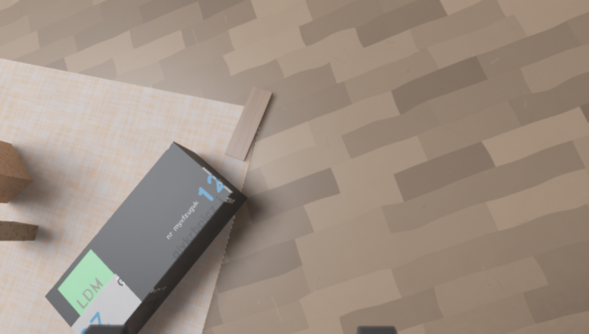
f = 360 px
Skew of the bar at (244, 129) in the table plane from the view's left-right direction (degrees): 68°
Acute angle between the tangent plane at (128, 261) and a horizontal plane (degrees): 0°
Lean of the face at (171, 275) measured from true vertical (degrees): 0°
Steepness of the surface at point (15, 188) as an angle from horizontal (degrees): 90°
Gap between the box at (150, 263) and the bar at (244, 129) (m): 0.017 m
